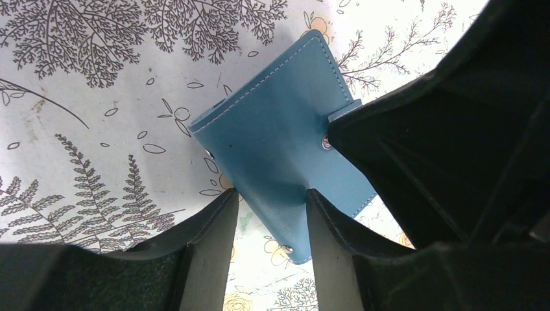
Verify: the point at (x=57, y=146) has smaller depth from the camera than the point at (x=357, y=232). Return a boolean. False
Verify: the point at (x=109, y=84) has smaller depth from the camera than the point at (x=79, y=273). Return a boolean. False
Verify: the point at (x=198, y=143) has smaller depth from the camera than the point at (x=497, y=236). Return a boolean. False
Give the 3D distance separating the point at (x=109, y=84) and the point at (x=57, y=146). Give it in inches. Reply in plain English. It's about 1.3 inches.
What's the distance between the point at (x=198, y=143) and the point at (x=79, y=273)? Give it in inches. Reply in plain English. roughly 4.2 inches
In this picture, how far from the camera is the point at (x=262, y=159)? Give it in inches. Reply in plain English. About 5.3 inches from the camera.
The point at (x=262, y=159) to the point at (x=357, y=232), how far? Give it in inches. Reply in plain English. ~2.4 inches
